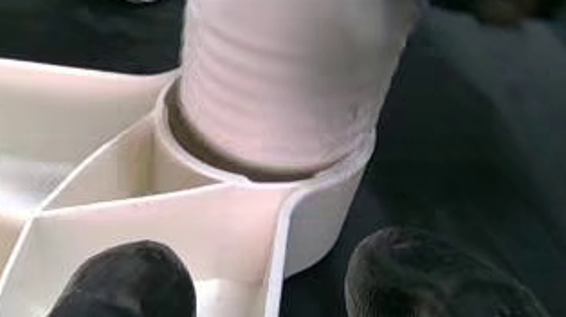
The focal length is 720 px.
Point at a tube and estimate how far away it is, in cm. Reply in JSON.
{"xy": [294, 49], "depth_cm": 13.8}
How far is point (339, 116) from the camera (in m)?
0.152
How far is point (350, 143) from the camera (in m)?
0.161
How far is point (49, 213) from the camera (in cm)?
15.9
